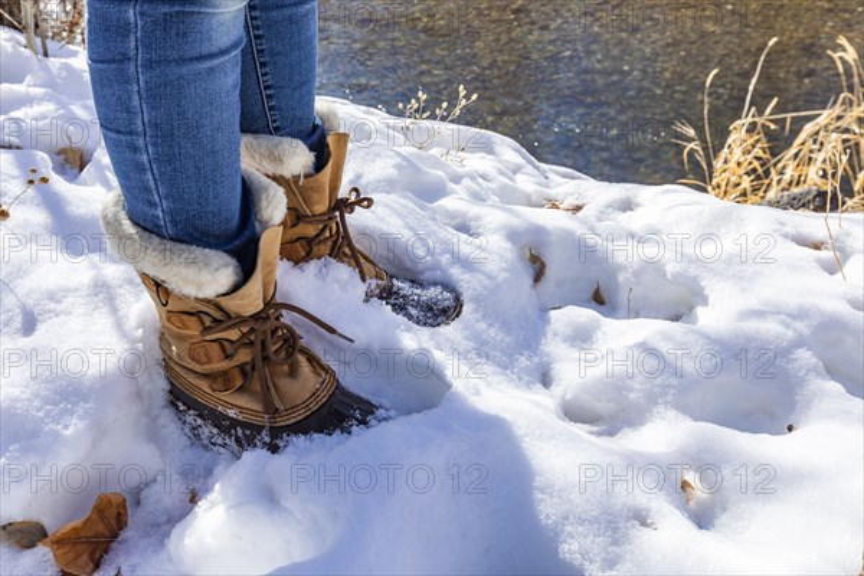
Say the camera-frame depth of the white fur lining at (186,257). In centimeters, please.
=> 128.8
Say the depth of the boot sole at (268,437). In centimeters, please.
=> 139.2
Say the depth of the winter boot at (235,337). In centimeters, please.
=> 136.6
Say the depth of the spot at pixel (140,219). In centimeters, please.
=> 131.9
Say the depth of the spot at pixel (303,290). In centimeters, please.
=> 156.8
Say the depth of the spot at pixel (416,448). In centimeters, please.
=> 140.1
